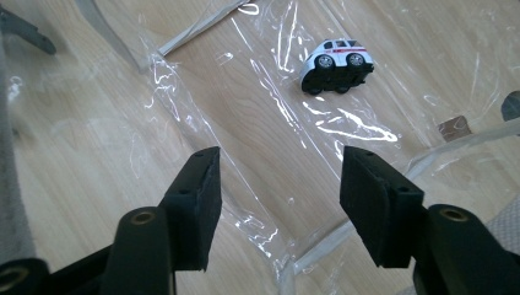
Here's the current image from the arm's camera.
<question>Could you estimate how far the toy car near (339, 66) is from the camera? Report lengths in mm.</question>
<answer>227</answer>
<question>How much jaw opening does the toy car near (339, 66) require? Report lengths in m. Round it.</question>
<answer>0.06</answer>
